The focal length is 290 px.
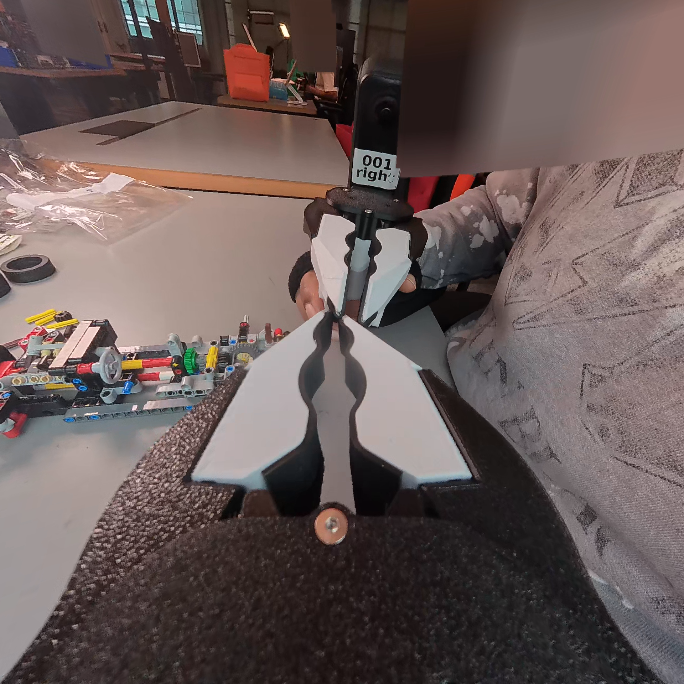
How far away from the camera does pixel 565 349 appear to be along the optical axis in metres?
0.166

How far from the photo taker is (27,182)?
450mm

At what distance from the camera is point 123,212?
1.501ft

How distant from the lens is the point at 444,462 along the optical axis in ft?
0.220

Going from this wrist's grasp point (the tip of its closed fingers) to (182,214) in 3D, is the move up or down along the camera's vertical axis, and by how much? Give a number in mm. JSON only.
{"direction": "up", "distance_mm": 212}

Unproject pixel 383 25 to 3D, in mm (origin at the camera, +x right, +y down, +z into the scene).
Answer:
(643, -4859, 4405)

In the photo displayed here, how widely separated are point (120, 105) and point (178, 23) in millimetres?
2229

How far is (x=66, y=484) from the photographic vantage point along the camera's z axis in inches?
7.33

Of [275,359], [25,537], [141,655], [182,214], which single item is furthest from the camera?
[182,214]

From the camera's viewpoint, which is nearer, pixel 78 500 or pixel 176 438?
pixel 176 438

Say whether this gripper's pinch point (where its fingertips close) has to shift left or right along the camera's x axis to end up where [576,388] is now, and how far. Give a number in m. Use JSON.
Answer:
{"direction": "right", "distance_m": 0.129}

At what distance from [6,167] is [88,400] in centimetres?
49.9

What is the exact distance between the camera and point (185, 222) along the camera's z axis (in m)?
0.486

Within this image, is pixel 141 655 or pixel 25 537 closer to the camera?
pixel 141 655

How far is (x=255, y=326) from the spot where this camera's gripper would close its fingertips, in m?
0.189

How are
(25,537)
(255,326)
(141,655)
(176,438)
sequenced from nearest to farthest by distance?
(141,655) < (176,438) < (25,537) < (255,326)

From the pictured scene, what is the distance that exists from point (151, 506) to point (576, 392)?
0.638 feet

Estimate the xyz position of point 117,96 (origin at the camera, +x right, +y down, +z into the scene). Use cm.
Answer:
(-226.6, -248.2, 290.0)

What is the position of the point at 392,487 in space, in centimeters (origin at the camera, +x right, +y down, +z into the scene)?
(1.2, 3.5, 6.9)

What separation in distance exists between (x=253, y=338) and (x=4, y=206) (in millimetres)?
493

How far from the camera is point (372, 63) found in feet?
0.593

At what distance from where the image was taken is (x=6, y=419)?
194mm

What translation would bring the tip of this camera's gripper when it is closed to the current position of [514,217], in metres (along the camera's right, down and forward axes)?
(0.190, -0.123, 0.164)

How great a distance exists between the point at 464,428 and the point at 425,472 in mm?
18

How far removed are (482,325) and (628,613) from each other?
195 millimetres

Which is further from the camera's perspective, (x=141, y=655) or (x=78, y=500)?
(x=78, y=500)

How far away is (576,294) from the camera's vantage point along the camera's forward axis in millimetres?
163
